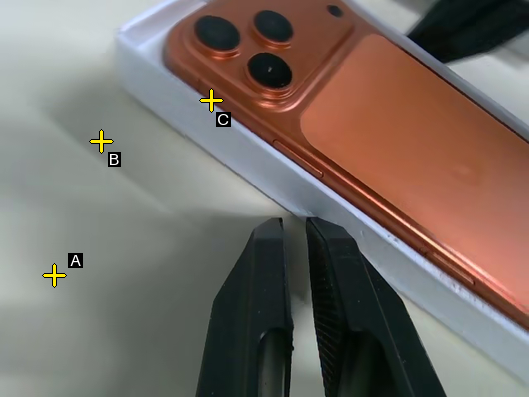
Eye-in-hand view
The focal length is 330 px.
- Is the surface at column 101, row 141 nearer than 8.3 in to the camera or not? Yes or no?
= Yes.
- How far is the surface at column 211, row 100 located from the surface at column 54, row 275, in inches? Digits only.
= 2.4
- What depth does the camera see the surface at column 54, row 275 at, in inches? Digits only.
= 3.2
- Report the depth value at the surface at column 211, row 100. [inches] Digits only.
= 3.6
